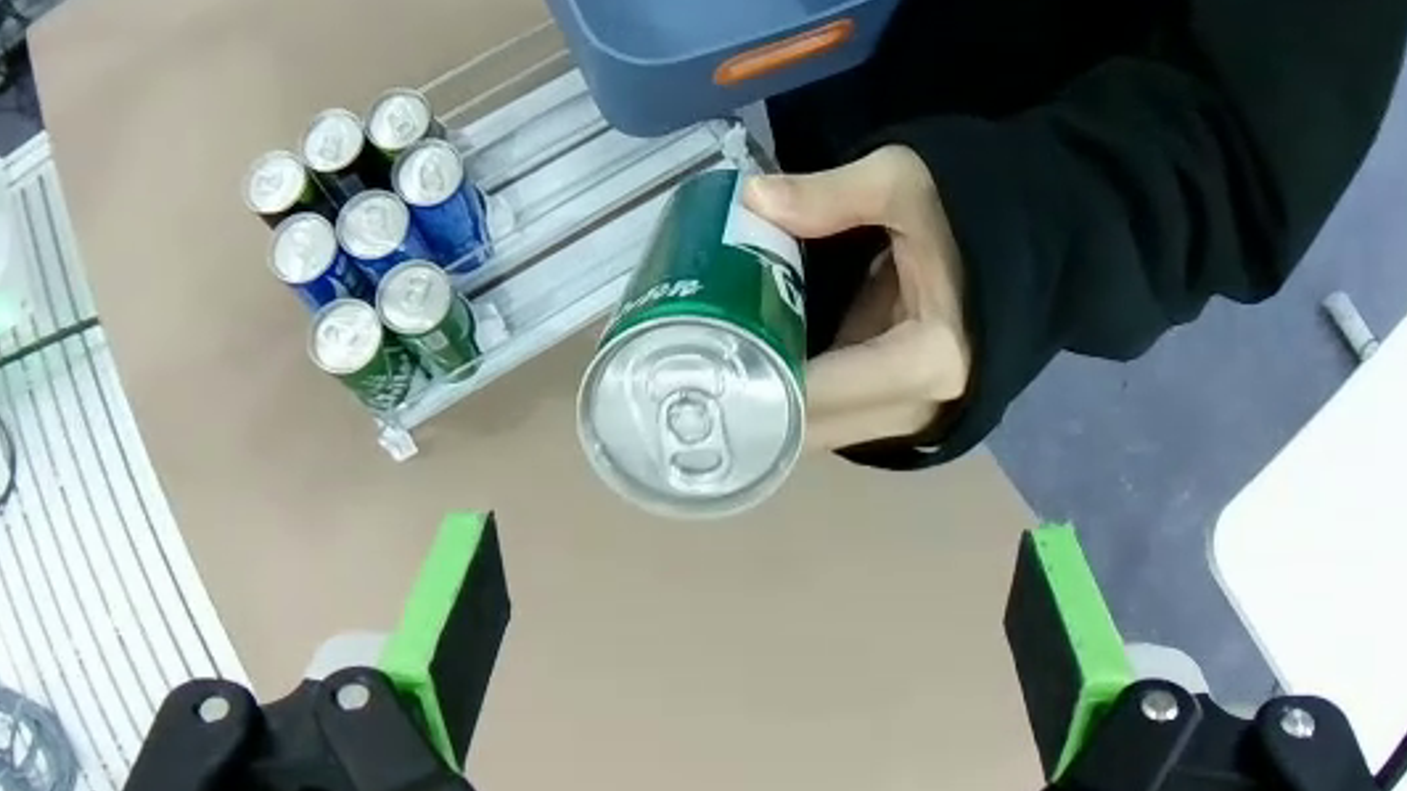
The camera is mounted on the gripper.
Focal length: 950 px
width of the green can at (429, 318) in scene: 2.0 inches
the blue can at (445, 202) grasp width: 2.0 inches
